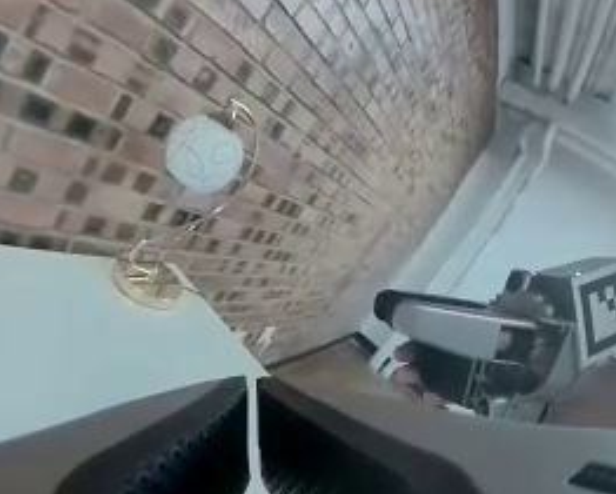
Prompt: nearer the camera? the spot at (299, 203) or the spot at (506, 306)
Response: spot at (506, 306)

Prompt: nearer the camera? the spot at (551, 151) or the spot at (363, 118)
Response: spot at (363, 118)

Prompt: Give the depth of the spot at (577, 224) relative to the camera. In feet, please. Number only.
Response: 9.1

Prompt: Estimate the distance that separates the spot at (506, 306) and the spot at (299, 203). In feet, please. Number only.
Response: 3.1

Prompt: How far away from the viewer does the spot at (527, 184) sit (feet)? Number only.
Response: 9.5

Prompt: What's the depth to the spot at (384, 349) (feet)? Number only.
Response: 10.6

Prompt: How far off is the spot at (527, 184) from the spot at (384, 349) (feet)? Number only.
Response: 6.3

